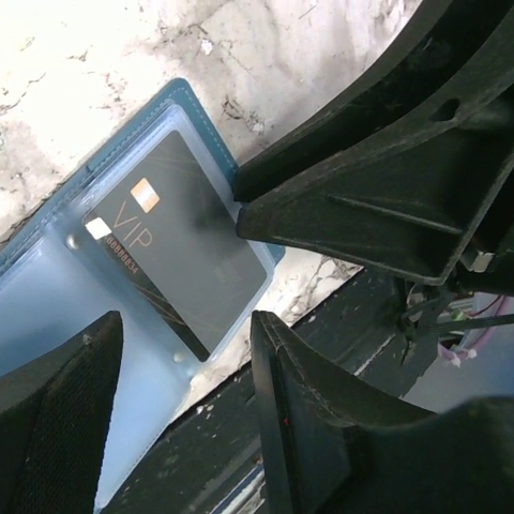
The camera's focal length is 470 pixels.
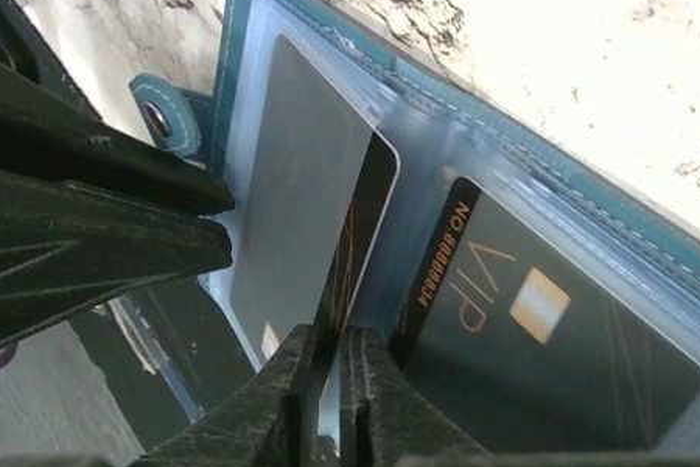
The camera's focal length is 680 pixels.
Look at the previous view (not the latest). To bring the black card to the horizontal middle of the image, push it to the right.
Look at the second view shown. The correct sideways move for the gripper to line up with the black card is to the right.
